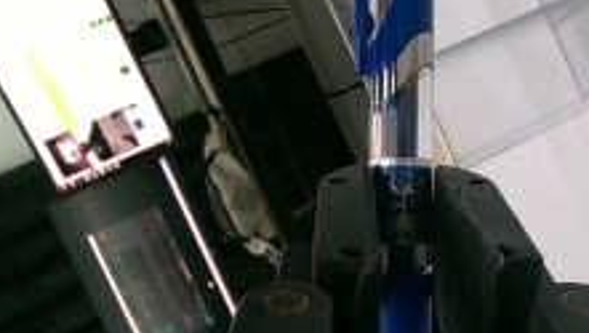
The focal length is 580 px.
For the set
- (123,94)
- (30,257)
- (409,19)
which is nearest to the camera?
(409,19)

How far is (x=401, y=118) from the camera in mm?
95

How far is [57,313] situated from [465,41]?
2.318 meters

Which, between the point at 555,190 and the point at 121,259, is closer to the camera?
the point at 555,190

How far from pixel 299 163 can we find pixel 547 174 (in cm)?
168.6

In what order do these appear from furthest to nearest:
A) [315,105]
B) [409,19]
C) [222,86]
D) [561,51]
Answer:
[315,105] → [222,86] → [561,51] → [409,19]

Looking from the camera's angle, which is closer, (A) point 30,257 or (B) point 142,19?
(B) point 142,19

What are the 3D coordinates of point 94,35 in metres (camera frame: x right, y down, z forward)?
(-0.560, -0.368, 1.757)

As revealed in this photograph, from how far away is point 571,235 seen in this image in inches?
13.47

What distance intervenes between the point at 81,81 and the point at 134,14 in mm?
313

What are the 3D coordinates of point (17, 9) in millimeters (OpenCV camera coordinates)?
(-745, -423, 1707)

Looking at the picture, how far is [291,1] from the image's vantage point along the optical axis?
1970 millimetres

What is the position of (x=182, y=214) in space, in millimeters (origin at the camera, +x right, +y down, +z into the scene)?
(-347, 155, 1881)

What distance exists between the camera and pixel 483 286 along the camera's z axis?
0.250ft

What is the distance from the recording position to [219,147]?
1.385 meters

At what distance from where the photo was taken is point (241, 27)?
2.220m

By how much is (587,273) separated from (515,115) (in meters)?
0.183

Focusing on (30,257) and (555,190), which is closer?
(555,190)

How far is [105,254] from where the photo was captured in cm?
184.8

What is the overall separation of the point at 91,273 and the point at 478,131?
180.5cm

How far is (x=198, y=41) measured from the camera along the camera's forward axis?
1311mm

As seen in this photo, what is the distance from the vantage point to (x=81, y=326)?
2.249m

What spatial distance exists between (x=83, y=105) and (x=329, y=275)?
5.920 feet
